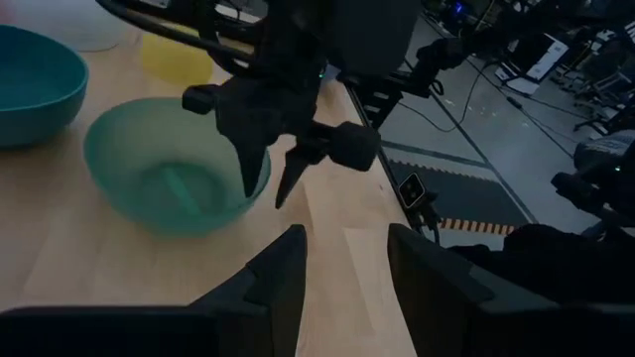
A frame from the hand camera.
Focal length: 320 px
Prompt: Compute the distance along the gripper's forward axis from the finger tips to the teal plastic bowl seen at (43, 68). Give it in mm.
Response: 281 millimetres ahead.

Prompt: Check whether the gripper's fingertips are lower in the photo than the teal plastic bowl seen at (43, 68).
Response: Yes.

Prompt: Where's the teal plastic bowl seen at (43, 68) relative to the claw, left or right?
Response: Left, judging by the image.

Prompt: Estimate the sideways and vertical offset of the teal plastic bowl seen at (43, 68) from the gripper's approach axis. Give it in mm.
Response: Shift 322 millimetres to the left and 52 millimetres up.

